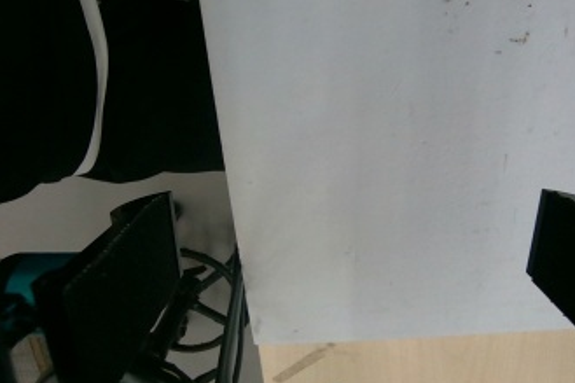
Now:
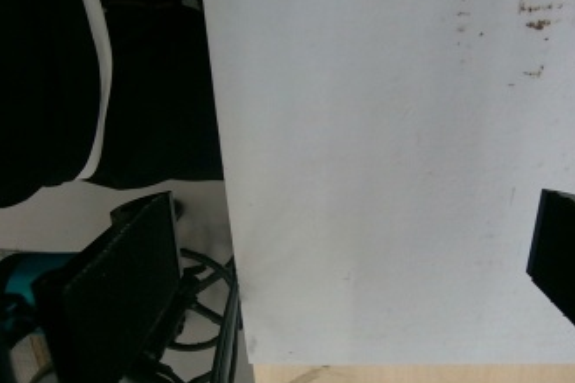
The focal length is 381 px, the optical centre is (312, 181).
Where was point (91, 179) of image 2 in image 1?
[90, 174]
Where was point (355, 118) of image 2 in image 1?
[349, 91]
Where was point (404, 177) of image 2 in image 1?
[399, 148]
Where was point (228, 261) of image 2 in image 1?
[228, 258]
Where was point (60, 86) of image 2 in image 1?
[58, 74]
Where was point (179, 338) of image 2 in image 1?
[182, 340]
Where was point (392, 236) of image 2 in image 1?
[390, 208]
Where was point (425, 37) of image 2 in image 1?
[413, 8]
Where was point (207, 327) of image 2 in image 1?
[210, 328]
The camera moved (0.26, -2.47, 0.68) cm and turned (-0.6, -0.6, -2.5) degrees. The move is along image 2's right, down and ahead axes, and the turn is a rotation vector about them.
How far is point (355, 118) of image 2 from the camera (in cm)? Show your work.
In image 1: (349, 91)
Lens distortion: small
With the camera's turn undone = (349, 91) rotated by (0.6, 0.6, 2.5) degrees = (357, 88)
Disparity in y = 88 - 118 = -30 px
Pixels from centre = 88 - 181 = -93 px
Depth = (focal length × move down - pixels from centre × move ahead) / disparity = (381 × (-2.47) - (-93) × 0.68) / (-30) = (-941.07 - (-63.24)) / (-30) = -877.83 / (-30) = 29.3 cm
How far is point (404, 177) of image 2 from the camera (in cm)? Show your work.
In image 1: (399, 148)
Lens distortion: small
With the camera's turn undone = (399, 148) rotated by (0.6, 0.6, 2.5) degrees = (405, 148)
Disparity in y = 148 - 177 = -29 px
Pixels from centre = 148 - 181 = -33 px
Depth = (focal length × move down - pixels from centre × move ahead) / disparity = (381 × (-2.47) - (-33) × 0.68) / (-29) = (-941.07 - (-22.44)) / (-29) = -918.63 / (-29) = 31.7 cm
